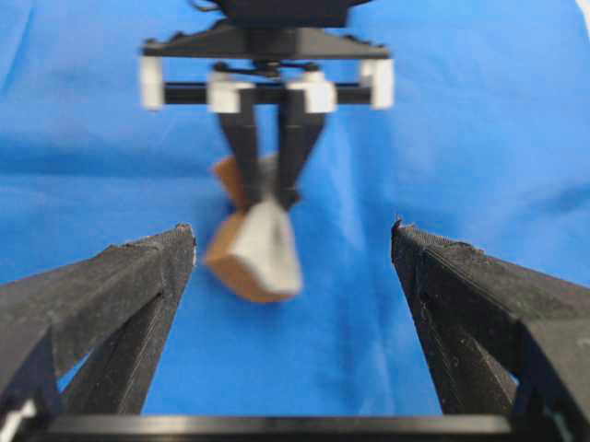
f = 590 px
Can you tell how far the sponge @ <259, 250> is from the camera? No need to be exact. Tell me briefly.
Maybe 13 inches.
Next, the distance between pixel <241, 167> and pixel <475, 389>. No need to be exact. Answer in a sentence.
They're about 9 inches apart.
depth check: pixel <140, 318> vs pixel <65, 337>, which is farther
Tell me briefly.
Looks like pixel <140, 318>.
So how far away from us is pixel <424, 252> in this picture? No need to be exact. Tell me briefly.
Around 5 inches.
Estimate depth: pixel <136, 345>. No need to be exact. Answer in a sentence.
The depth is 5 inches.
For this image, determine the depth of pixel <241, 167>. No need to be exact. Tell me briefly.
Approximately 13 inches.
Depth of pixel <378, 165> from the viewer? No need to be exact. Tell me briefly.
Looks like 17 inches.
